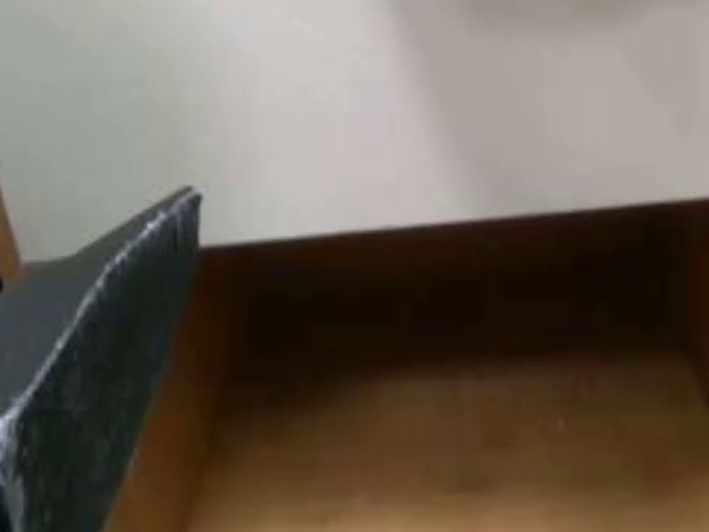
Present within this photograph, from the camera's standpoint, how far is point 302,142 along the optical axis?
0.289m

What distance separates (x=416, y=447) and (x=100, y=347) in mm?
445

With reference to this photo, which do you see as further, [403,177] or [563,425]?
[563,425]

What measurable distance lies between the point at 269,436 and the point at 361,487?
0.280ft

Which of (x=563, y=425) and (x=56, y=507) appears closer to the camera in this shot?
(x=56, y=507)

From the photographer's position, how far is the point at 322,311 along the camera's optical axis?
2.135 ft

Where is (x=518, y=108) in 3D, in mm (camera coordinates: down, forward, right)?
(-46, 272, 64)

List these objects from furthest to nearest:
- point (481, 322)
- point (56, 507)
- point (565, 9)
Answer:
point (481, 322) > point (565, 9) > point (56, 507)

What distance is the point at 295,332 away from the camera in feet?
2.093

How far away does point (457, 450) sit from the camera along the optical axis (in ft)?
1.702

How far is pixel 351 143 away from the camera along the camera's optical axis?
11.28 inches

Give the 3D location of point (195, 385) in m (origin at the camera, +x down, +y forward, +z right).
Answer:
(0.064, 0.543, -0.113)

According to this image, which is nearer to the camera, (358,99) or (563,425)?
(358,99)

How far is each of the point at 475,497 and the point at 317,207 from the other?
0.823 feet

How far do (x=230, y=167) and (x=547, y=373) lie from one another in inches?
13.32

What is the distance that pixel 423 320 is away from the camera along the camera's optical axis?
0.619 metres

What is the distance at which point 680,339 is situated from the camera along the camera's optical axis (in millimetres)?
553

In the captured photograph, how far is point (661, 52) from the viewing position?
25.5 cm

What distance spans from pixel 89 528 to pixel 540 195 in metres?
0.224

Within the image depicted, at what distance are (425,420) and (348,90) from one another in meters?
0.305

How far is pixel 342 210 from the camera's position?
0.300 m

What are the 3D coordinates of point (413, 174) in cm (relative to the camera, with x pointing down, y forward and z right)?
(-2.8, 28.9, 2.4)

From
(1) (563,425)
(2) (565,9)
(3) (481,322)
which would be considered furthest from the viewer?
(3) (481,322)
